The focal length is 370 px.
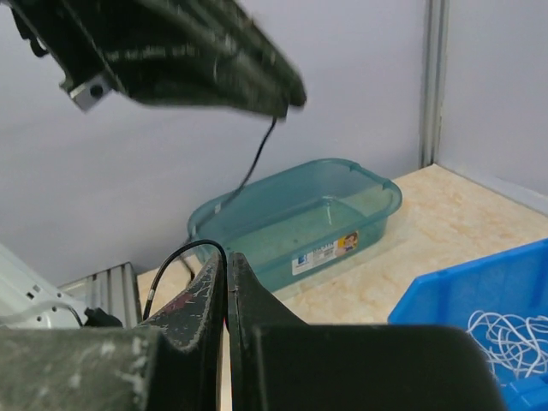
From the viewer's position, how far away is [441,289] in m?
0.46

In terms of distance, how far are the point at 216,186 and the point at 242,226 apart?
0.329ft

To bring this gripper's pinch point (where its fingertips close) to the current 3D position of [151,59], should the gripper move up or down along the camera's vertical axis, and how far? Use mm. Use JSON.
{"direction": "up", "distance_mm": 81}

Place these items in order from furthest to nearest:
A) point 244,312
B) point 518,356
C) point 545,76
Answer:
1. point 545,76
2. point 518,356
3. point 244,312

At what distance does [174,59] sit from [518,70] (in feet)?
2.37

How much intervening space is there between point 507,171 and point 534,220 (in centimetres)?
12.6

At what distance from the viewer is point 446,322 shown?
49.0cm

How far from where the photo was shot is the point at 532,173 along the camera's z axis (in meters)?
0.72

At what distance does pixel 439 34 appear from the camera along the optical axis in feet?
2.52

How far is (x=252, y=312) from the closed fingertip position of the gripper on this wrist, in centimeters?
6.5

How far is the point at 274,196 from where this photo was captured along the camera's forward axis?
0.79 meters

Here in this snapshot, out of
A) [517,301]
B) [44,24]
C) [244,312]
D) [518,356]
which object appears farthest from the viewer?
[517,301]

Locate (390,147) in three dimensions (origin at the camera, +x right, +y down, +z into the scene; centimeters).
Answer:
(26.4, -13.3, 87.9)

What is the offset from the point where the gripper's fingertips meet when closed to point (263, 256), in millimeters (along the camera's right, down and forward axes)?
(-4, 75, 556)

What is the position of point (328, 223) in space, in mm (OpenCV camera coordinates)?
(107, 37, 756)

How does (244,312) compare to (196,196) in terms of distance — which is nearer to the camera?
(244,312)

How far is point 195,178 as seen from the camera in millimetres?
723

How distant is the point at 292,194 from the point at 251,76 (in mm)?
682

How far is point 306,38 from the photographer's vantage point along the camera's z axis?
2.259 feet

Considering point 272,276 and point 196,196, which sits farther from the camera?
point 196,196

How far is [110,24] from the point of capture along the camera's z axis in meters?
0.14

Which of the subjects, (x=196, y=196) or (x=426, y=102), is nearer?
(x=196, y=196)

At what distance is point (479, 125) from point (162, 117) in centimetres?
62.4

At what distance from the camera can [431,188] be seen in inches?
31.56

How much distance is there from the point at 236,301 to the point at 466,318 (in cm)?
49.1

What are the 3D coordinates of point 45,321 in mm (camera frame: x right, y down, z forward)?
(-250, 127, 380)

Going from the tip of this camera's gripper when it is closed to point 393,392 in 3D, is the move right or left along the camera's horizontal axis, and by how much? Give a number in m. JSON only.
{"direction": "right", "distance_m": 0.028}
